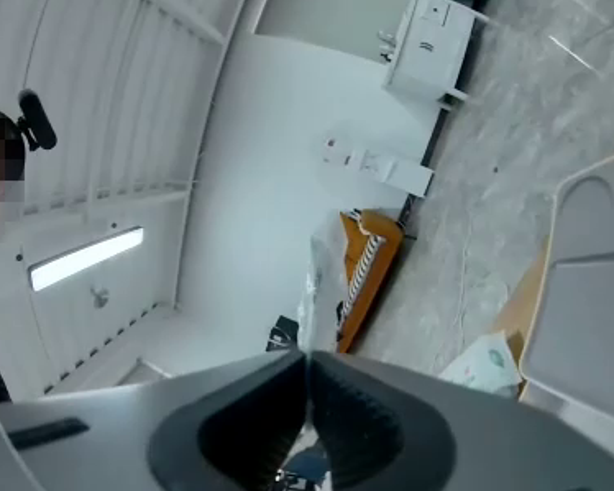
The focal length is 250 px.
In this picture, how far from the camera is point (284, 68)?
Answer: 2.550 meters
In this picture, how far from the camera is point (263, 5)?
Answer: 2.380 meters
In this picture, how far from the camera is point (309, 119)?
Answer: 2.691 meters
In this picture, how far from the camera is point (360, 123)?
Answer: 2.602 meters
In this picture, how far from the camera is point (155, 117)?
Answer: 2.259 meters
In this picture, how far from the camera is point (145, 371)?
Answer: 2.824 meters
